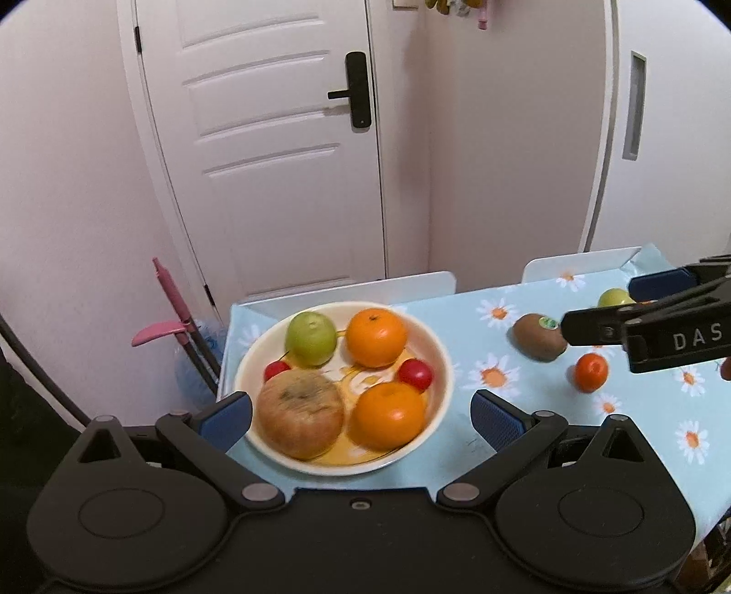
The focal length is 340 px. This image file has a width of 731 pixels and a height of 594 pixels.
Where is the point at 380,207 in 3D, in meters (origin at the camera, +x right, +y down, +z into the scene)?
(0.072, -0.417, 1.265)

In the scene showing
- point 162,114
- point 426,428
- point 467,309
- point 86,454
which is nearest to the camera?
point 86,454

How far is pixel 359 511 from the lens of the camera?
0.185 ft

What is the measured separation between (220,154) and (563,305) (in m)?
1.128

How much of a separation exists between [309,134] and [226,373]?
100.3cm

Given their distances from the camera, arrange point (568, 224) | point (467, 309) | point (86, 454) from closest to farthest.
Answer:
point (86, 454) → point (467, 309) → point (568, 224)

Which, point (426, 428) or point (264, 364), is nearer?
point (426, 428)

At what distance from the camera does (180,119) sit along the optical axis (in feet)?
2.961

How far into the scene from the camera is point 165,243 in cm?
111.2

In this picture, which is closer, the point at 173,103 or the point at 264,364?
the point at 264,364

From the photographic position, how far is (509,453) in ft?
0.240

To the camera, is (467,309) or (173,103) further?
(173,103)

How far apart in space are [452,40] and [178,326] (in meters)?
0.990

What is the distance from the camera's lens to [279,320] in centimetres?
40.2

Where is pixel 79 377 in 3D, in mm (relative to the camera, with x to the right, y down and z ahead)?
(-626, 135, 553)

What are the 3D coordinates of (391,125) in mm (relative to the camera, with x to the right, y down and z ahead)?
(105, -669, 1063)

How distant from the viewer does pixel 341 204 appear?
1.232 m

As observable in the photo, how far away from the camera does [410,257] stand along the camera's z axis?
4.714ft

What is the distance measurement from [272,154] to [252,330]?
92.2 cm

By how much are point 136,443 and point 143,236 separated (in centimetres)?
112.8

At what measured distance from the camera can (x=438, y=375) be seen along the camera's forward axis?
1.004 feet

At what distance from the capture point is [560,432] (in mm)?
79

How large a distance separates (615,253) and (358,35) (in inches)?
39.36
